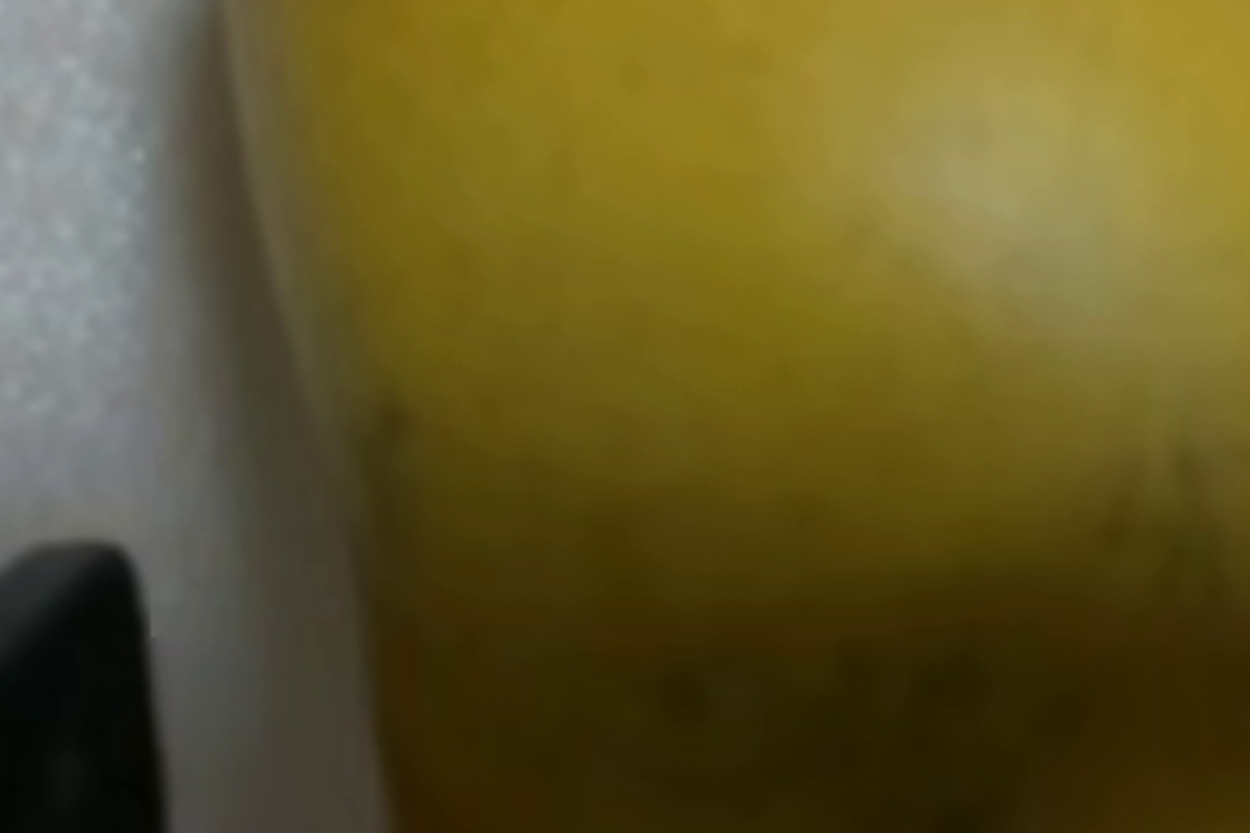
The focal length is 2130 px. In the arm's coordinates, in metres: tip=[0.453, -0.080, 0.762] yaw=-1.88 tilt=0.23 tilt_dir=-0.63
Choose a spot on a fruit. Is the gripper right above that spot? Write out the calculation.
Fruit: at (859, 348)
Spot straight below the gripper: (874, 669)
Offset right in the picture ≈ -0.005 m
Offset up in the picture ≈ 0.027 m
Picture right, in the arm's axes = (cos(yaw), sin(yaw)) = (cos(-1.88), sin(-1.88)) = (-0.304, -0.953)
Picture up, in the arm's axes = (-sin(yaw), cos(yaw)) = (0.953, -0.304)
Move = offset right × picture right + offset up × picture up = -0.005 × (-0.304, -0.953) + 0.027 × (0.953, -0.304) = (0.027, -0.003) m
Goal = tip + move = (0.453, -0.080) + (0.027, -0.003) = (0.480, -0.083) m
Length of the move = √(0.027² + (-0.003)²) = 0.027 m
Lined up (within 0.02 m)? 0.027 ≥ 0.02, so no
